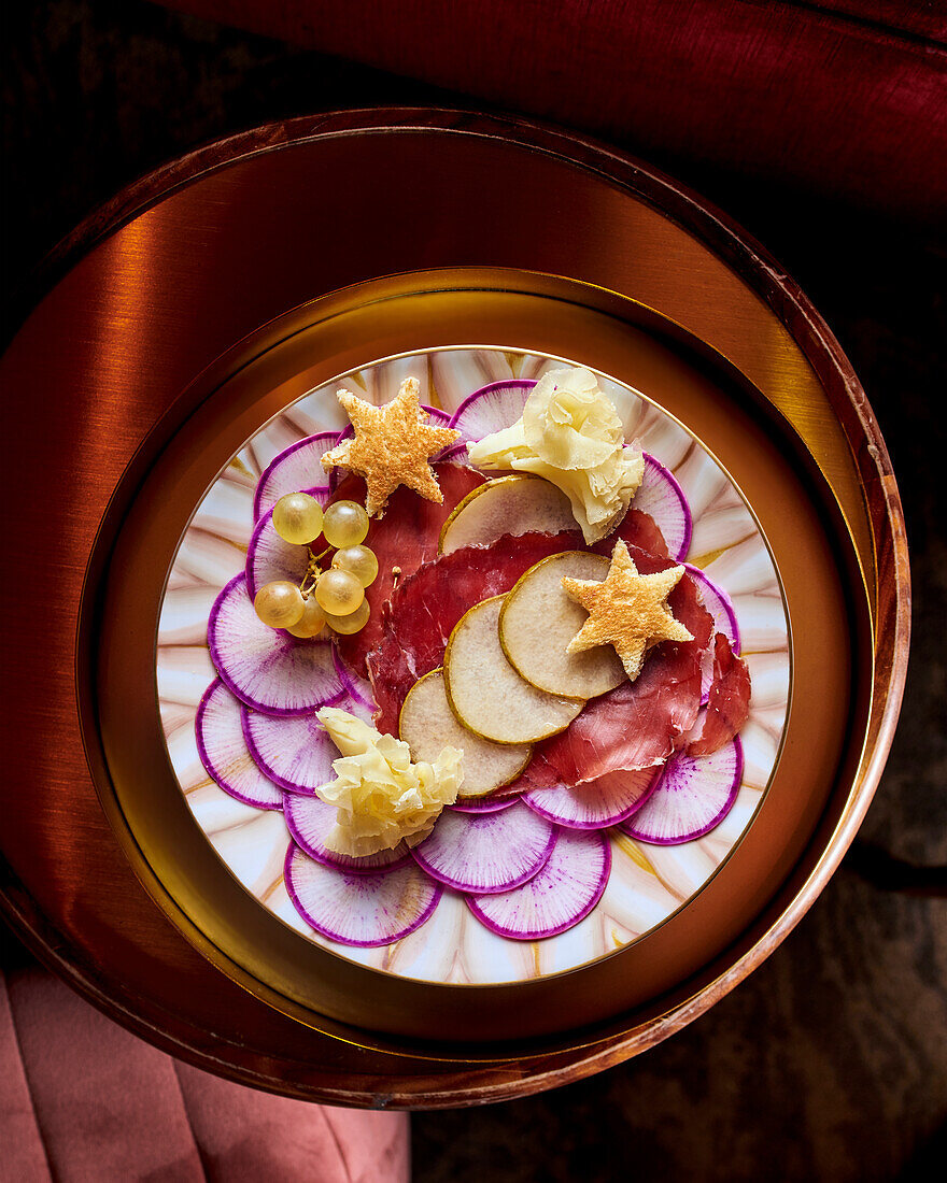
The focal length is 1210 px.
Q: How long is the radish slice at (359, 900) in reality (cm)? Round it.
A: 5 cm.
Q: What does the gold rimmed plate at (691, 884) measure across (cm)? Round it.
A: 28 cm.
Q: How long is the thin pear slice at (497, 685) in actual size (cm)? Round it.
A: 5 cm.
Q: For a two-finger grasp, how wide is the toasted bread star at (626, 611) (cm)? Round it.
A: 5 cm.
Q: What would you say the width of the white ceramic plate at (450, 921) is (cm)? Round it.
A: 23 cm.
